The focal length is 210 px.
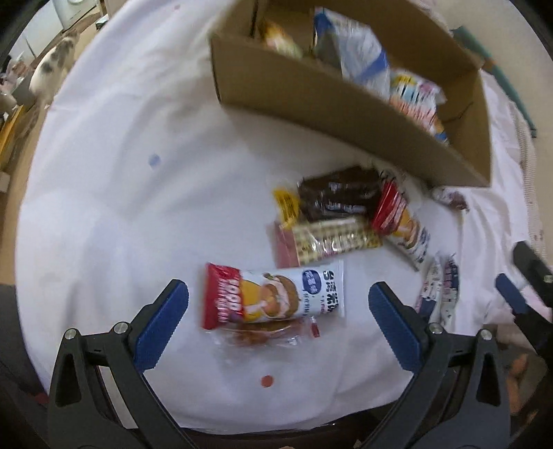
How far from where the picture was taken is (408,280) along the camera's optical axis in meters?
0.180

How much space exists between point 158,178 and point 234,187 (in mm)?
61

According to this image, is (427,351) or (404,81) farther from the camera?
(404,81)

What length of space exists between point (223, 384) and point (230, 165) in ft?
0.550

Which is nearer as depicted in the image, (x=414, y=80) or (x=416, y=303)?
(x=414, y=80)

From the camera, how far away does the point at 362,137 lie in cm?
16.6

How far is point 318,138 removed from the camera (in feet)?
0.598

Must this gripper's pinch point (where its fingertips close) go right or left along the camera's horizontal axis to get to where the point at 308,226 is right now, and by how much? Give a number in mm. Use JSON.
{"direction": "right", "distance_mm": 23}

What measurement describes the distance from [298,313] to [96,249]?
160 millimetres

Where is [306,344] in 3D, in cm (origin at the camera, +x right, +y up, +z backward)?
(2.2, -9.5, -14.4)

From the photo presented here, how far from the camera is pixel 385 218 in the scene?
0.156 meters

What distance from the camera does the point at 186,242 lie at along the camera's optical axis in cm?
14.2

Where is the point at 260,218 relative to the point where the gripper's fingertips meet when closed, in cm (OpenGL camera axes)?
(-1.3, 3.7, -2.7)

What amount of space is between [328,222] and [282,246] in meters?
0.041

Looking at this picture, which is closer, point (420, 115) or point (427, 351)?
point (427, 351)

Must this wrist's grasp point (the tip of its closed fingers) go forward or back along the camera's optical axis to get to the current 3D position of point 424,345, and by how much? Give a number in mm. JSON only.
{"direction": "back", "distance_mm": 79}

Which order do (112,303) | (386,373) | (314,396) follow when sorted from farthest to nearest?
(386,373) > (314,396) > (112,303)

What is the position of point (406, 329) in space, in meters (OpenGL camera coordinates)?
(0.049, -0.041, -0.063)

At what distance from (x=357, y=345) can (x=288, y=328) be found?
2.86 inches

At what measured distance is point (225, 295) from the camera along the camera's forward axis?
125mm

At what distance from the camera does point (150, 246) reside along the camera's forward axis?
134 mm

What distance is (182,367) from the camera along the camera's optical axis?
113 mm

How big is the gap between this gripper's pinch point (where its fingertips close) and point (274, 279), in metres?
0.005

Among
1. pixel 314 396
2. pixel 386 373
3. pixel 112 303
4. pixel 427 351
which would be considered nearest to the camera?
pixel 427 351

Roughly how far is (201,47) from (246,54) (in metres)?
0.154

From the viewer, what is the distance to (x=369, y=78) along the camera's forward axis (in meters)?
0.133

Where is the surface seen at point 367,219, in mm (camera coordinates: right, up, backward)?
(77, 1, -171)
